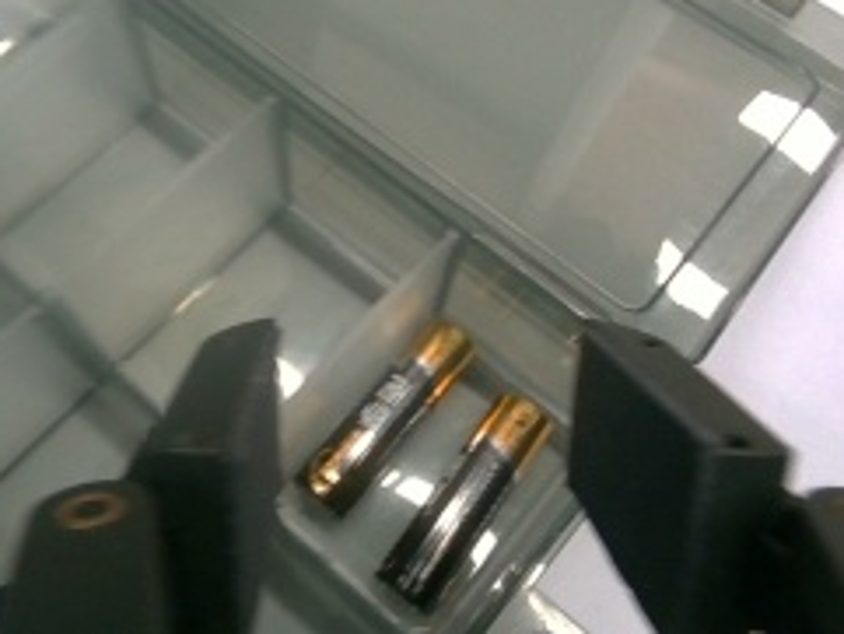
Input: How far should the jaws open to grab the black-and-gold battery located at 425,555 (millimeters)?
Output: 12 mm
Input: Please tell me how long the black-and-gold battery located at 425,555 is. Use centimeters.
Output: 4.9 cm
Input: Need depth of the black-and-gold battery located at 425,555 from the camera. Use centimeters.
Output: 15.5 cm
